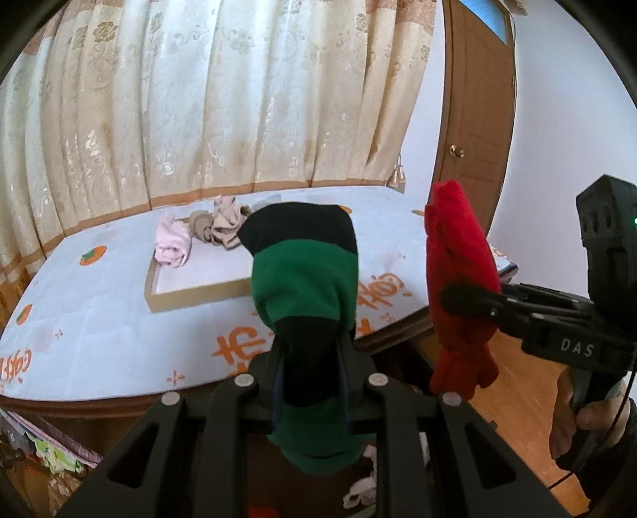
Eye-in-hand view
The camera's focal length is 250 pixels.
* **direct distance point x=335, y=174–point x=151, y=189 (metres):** 0.581
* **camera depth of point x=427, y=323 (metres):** 0.327
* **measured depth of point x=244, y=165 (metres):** 0.644
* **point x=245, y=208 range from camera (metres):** 0.408
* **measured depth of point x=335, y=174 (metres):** 0.772
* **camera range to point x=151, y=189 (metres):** 0.554
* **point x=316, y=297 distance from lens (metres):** 0.104
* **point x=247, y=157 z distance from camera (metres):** 0.631
